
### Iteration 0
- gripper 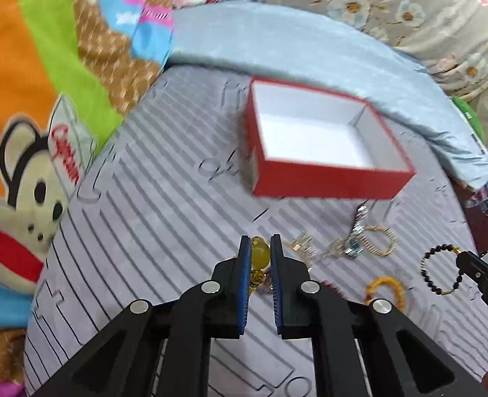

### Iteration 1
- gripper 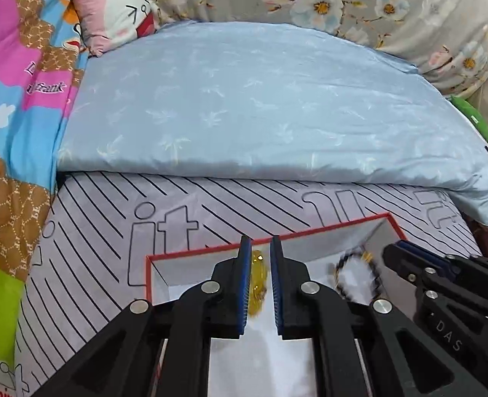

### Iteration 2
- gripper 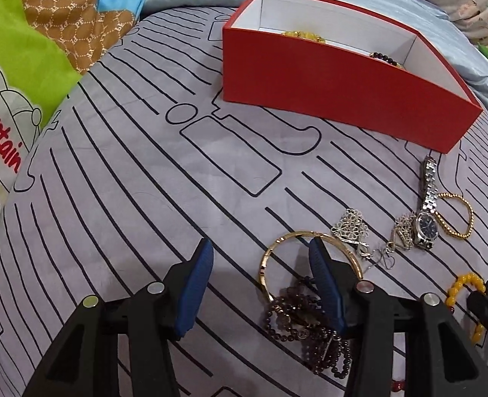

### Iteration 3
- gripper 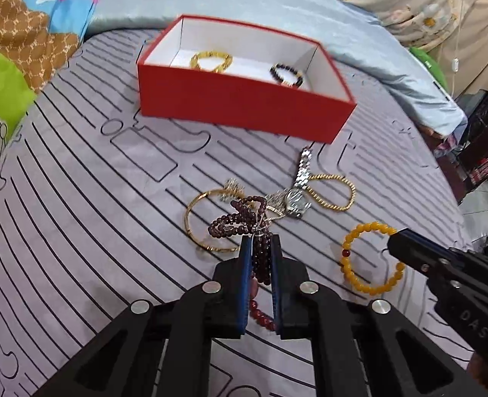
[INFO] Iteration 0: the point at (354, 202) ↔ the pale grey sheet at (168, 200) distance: 24.5 centimetres
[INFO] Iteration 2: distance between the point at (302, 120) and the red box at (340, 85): 4.3 centimetres
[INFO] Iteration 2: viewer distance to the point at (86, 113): 17.1 centimetres
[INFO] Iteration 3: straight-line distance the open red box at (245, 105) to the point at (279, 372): 23.7 centimetres
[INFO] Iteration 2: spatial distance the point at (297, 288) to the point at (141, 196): 10.9 centimetres
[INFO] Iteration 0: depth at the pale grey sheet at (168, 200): 26.1 centimetres
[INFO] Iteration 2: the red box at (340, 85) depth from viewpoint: 14.1 centimetres
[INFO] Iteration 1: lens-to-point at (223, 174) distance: 28.6 centimetres
